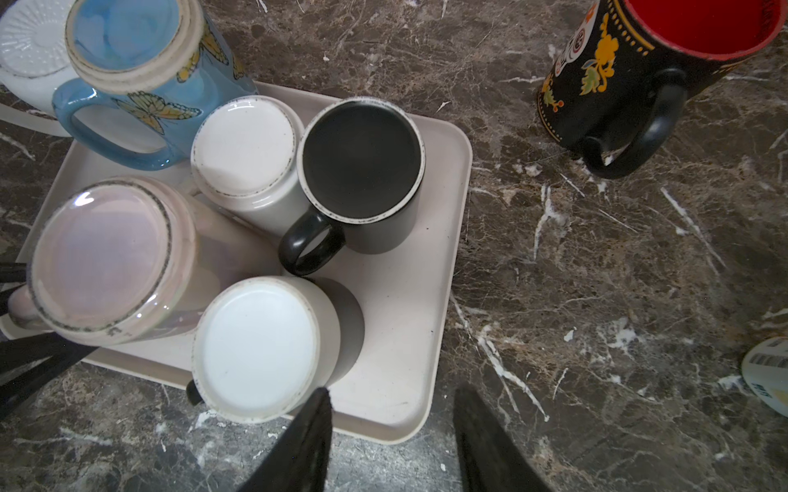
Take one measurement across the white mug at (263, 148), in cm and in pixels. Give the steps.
Actual size ~ 7.9 cm
Opposite edges: (229, 210), (288, 106)
Apparent size = sqrt((288 - 229)**2 + (210 - 106)**2) = 120 px
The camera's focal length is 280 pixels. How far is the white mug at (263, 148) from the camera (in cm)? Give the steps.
Distance from the camera = focal length * actual size / apparent size = 280 * 7.9 / 120 = 18.4 cm
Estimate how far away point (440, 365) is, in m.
0.24
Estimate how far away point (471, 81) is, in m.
0.29
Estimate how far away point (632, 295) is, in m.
0.25
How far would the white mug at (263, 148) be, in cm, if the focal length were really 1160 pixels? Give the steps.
Distance from the camera = focal length * actual size / apparent size = 1160 * 7.9 / 120 = 76.4 cm
